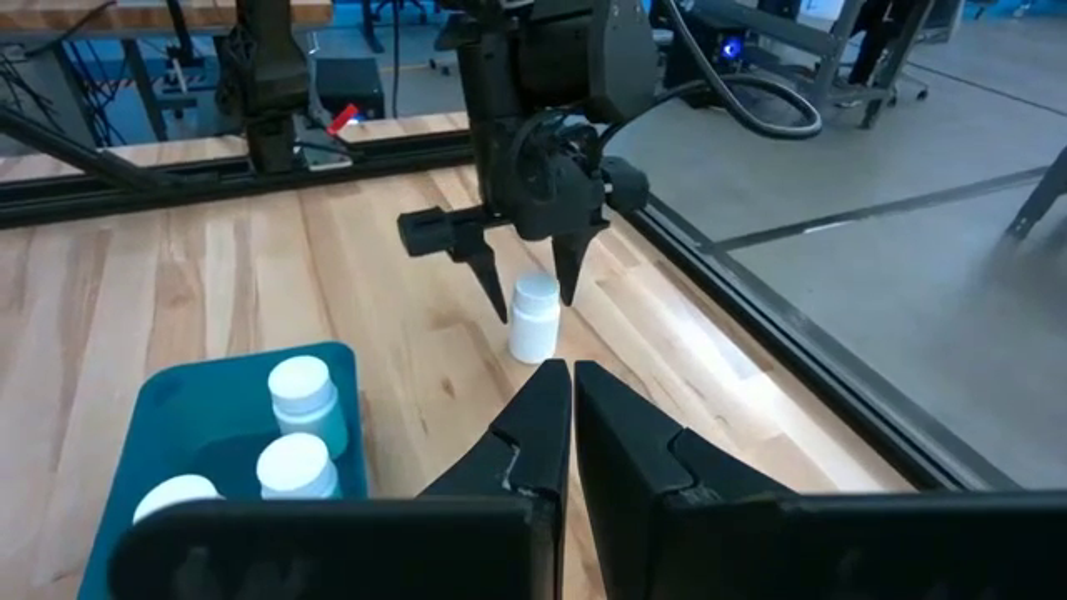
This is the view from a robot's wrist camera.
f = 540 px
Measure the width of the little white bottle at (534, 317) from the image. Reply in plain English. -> In reality, the little white bottle at (534, 317) is 3.8 cm wide.
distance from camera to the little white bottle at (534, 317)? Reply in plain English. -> From the viewpoint of this photo, the little white bottle at (534, 317) is 42.6 cm away.
